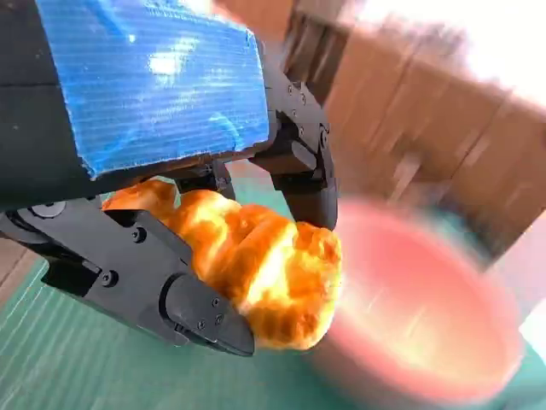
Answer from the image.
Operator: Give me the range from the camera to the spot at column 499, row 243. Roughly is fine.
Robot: 5 ft
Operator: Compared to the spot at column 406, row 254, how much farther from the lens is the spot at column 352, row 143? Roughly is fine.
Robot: 6 ft
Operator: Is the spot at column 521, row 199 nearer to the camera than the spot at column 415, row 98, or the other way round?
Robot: the spot at column 521, row 199
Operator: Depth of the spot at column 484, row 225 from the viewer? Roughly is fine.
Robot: 5 ft
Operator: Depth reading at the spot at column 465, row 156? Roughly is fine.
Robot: 5 ft
